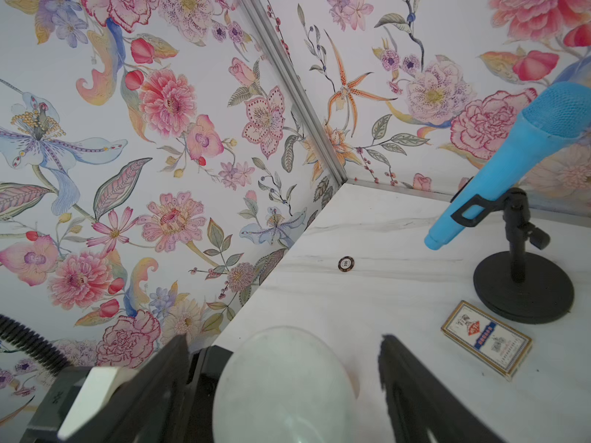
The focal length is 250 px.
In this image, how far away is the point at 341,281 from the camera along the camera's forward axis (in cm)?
59.2

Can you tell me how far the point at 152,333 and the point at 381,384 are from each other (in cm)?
56.2

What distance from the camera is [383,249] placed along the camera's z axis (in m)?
0.59

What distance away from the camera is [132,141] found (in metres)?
0.52

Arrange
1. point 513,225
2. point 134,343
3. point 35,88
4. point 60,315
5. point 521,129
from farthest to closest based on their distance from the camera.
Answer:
point 134,343, point 60,315, point 35,88, point 513,225, point 521,129

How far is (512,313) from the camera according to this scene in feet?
1.26

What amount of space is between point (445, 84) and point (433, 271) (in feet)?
1.05

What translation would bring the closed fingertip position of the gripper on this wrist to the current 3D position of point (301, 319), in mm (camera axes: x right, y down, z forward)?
(17, 162, 484)

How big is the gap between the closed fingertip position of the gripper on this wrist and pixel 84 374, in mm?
120

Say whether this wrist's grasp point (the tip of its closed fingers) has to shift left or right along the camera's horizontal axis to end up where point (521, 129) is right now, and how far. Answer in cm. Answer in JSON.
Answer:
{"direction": "right", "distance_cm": 22.3}

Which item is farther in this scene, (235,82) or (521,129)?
(235,82)

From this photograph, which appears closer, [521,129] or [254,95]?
[521,129]

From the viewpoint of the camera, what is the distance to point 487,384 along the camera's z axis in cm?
36.2

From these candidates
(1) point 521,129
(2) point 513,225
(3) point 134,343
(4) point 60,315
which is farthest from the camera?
(3) point 134,343

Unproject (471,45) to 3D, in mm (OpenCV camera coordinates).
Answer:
(264, -247, 377)

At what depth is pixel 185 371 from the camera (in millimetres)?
95

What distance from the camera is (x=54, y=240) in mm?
482

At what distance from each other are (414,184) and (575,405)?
459 millimetres

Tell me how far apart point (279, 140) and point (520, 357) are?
0.65m

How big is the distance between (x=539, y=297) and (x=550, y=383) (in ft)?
0.34

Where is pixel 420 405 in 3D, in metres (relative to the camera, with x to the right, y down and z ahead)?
(0.035, 0.048, 0.073)

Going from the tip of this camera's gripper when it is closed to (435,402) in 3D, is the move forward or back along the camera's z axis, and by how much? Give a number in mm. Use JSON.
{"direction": "back", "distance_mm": 30}

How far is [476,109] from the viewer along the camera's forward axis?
0.43 meters

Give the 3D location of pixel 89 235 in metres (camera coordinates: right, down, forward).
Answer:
(-0.446, 0.028, 0.515)

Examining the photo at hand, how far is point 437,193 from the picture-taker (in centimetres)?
62.9

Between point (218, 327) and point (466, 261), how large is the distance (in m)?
0.66
